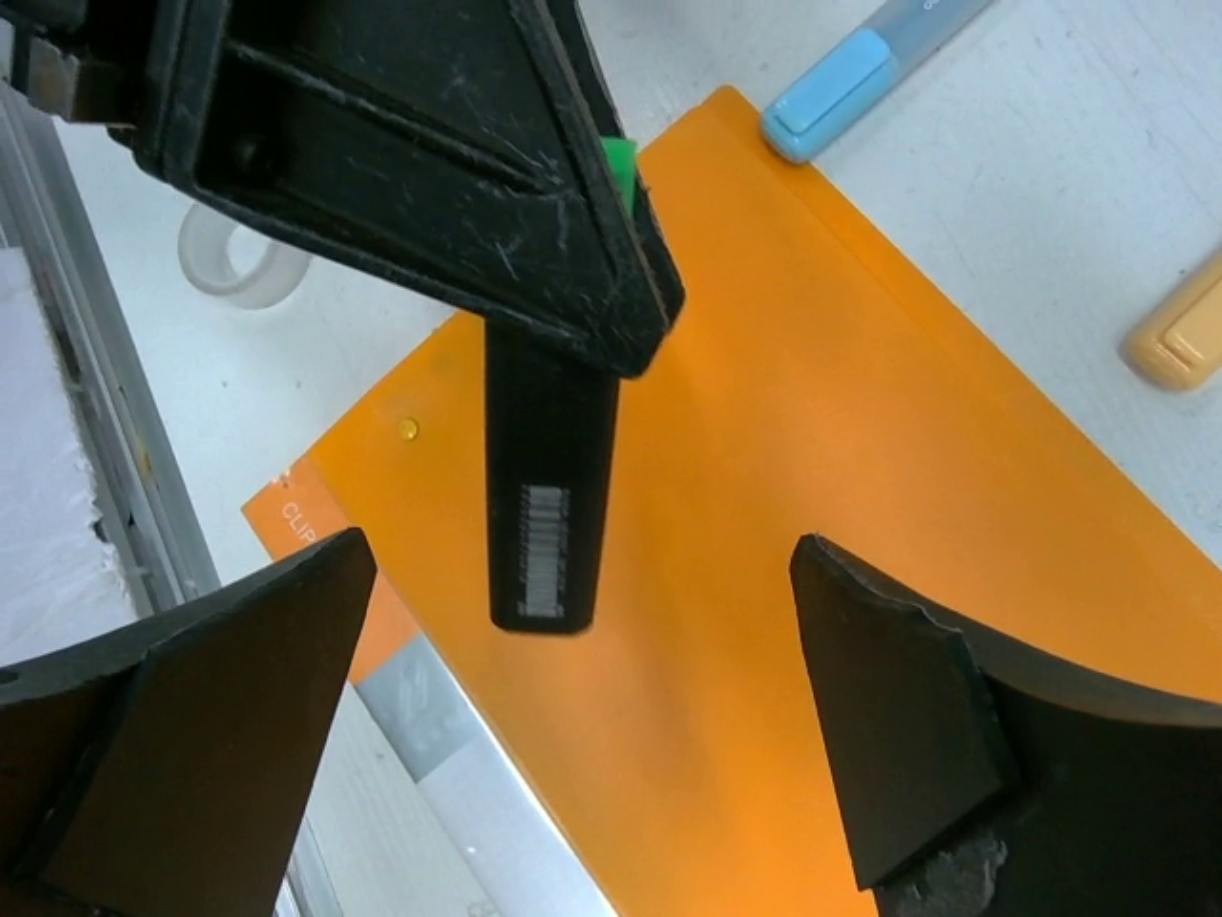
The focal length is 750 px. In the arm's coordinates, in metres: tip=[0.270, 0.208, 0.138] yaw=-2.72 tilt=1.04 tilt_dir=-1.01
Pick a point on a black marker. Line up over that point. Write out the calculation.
Black marker: at (548, 490)
Spot straight below the gripper: (583, 553)
Gap right in the picture ≈ -0.005 m
Gap up in the picture ≈ 0.012 m
Picture right, in the arm's axes = (cos(yaw), sin(yaw)) = (cos(-2.72), sin(-2.72)) = (-0.912, -0.409)
Picture up, in the arm's axes = (-sin(yaw), cos(yaw)) = (0.409, -0.912)
Move = gap right × picture right + gap up × picture up = -0.005 × (-0.912, -0.409) + 0.012 × (0.409, -0.912) = (0.009, -0.009) m
Goal = tip + move = (0.270, 0.208) + (0.009, -0.009) = (0.279, 0.199) m
Distance to move = √(0.009² + (-0.009)²) = 0.013 m
Lined up before the move (within 0.02 m)? 0.013 < 0.02, so yes
